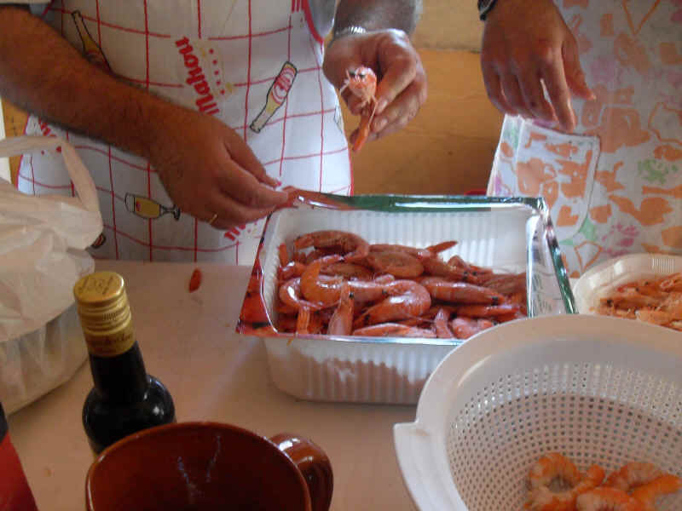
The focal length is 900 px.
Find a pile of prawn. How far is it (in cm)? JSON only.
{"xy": [390, 290], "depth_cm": 86.2}
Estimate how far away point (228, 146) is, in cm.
88.6
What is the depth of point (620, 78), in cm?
106.9
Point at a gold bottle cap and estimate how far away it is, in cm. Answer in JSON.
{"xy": [104, 312], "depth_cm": 54.8}
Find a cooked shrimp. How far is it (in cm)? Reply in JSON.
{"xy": [460, 291], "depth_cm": 86.7}
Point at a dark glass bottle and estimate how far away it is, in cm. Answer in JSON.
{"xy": [116, 365], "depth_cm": 58.8}
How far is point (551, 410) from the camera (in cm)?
70.3
